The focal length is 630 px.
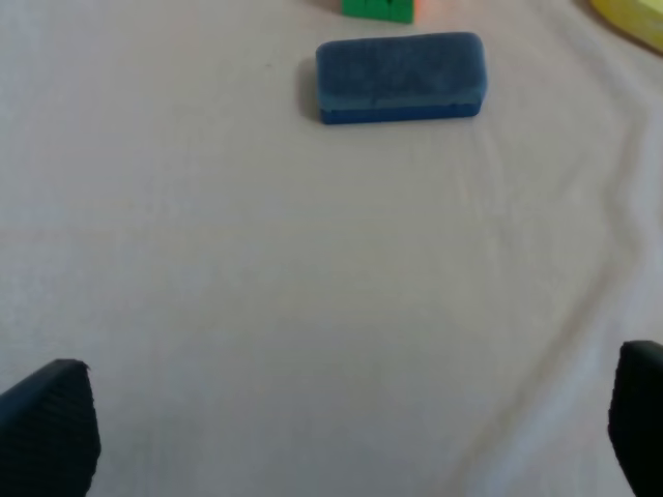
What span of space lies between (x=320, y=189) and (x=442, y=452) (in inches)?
7.14

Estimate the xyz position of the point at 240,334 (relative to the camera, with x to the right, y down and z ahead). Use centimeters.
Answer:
(-5.6, 5.1, 37.8)

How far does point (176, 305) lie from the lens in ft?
1.276

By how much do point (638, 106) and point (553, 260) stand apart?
135 millimetres

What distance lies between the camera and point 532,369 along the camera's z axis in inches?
14.14

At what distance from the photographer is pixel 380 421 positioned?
1.152 ft

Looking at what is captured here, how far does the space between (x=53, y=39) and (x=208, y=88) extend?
0.136 m

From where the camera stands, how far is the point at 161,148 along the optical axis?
44.2cm

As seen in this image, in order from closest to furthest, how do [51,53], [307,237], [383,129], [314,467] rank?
1. [314,467]
2. [307,237]
3. [383,129]
4. [51,53]

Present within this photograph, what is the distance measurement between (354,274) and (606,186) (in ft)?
0.562

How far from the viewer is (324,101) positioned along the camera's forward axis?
426 mm

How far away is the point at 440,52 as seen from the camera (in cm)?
43.1

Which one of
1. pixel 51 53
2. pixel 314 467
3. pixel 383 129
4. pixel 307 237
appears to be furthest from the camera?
pixel 51 53

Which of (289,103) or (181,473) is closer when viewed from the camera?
(181,473)

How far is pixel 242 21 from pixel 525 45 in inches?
8.37

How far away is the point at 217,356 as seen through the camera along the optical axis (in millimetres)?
373

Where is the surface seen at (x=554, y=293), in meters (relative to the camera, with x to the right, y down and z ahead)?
(0.131, 0.026, 0.378)

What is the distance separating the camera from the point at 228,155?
436mm

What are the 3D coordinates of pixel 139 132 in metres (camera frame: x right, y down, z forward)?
(-0.138, -0.083, 0.449)

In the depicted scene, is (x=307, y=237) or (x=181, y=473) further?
(x=307, y=237)

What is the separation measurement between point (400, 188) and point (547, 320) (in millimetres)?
123

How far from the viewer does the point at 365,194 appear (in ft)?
1.366

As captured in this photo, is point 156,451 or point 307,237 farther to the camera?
point 307,237
